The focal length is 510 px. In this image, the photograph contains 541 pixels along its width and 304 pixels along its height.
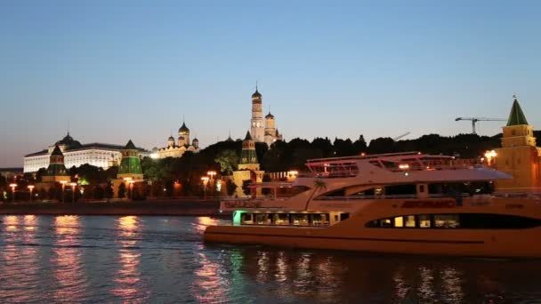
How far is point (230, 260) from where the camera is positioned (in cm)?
2622

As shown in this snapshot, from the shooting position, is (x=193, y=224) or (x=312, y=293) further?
(x=193, y=224)

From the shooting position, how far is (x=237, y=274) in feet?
74.8

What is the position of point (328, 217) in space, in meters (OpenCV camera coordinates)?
(3.19, 3.58, 28.14)

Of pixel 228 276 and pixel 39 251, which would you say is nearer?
pixel 228 276

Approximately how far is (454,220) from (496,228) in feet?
6.00

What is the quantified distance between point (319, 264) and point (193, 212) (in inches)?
2021

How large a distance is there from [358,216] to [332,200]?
2.14m

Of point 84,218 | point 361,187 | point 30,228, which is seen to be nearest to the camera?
point 361,187

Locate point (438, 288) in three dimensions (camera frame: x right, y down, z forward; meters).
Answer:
(6.26, 5.10, 19.22)

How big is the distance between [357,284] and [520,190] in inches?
564

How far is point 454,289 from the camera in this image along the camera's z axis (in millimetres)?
19031

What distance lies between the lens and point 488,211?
23312 millimetres

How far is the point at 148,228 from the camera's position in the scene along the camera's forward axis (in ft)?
157

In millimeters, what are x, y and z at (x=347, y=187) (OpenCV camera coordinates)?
(4144, 1893, 27719)

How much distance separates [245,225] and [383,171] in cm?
913

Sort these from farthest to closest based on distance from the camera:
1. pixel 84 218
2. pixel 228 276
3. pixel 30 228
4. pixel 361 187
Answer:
pixel 84 218, pixel 30 228, pixel 361 187, pixel 228 276

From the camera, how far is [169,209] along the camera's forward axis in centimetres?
7900

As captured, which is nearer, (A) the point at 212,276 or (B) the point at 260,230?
(A) the point at 212,276

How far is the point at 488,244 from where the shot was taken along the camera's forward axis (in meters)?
23.2

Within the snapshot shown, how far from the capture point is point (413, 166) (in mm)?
27422

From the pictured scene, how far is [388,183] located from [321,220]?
4332 mm

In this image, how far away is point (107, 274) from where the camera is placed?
2320cm
